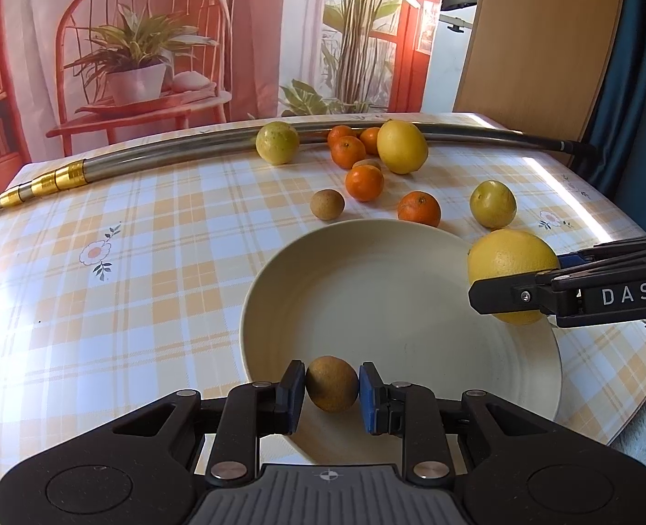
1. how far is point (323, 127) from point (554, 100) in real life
Approximately 57.2 centimetres
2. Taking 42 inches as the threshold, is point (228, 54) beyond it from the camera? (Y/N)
N
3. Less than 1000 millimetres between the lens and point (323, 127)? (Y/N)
Y
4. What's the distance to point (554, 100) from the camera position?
Approximately 57.1 centimetres
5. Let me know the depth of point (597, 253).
Approximately 16.0 centimetres
